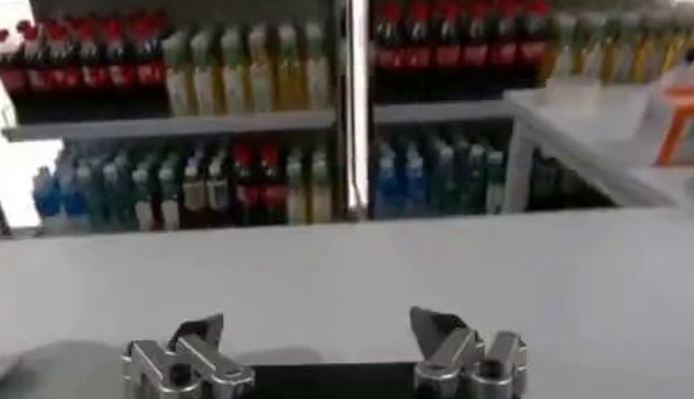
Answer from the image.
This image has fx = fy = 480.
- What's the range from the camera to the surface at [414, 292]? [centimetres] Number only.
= 38.6
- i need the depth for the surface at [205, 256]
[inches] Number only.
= 17.3
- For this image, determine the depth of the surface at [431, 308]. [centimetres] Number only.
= 36.9
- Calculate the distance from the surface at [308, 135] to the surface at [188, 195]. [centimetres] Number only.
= 37.1
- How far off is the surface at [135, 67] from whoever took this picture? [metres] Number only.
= 1.150
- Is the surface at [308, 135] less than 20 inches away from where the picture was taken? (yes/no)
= no
